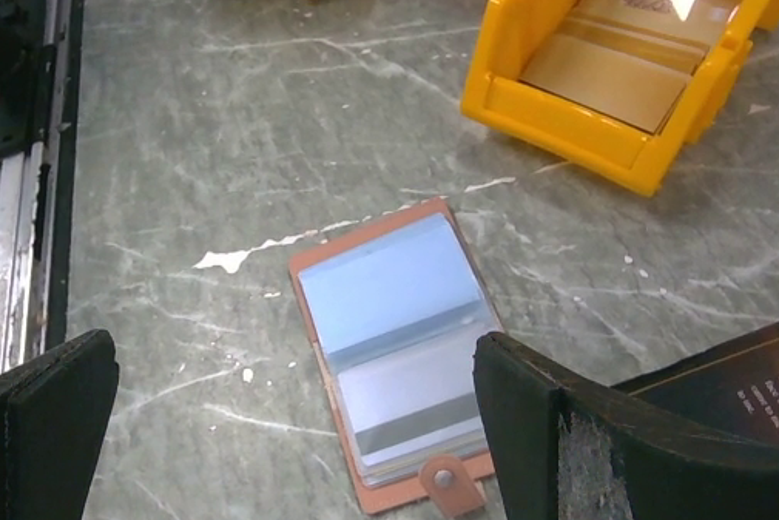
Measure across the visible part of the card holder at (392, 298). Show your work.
Real size ≈ 17.3 cm
Opposite edges: (371, 223), (459, 513)
Size in pixels = √((459 - 371)² + (513 - 223)²) = 303 px
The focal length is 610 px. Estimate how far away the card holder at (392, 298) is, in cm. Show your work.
Distance from the camera = focal length × real size / size in pixels = 610 × 17.3 / 303 = 34.8 cm
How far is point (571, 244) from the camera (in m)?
0.34
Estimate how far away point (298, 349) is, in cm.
36.7
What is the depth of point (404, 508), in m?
0.31
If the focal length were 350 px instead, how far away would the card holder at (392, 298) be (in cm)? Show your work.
Distance from the camera = focal length × real size / size in pixels = 350 × 17.3 / 303 = 20.0 cm
